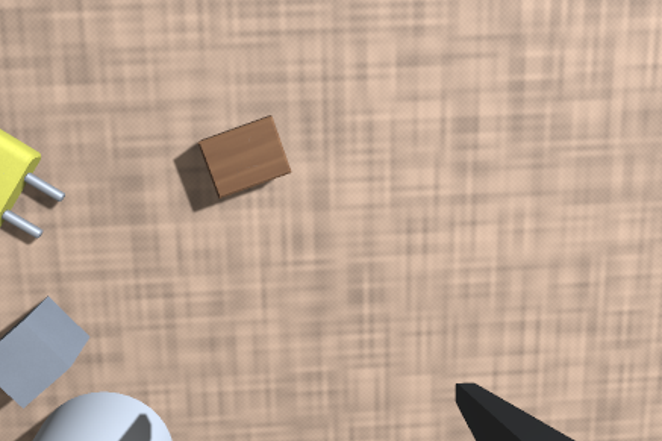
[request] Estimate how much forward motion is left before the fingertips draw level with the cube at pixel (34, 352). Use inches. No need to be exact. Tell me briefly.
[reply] Roughly 3 inches.
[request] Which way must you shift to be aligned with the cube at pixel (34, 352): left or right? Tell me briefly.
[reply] I'd say left.
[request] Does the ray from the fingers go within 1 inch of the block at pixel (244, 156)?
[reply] No
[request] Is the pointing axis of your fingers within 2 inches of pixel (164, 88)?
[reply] No
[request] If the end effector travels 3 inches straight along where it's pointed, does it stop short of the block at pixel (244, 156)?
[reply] Yes
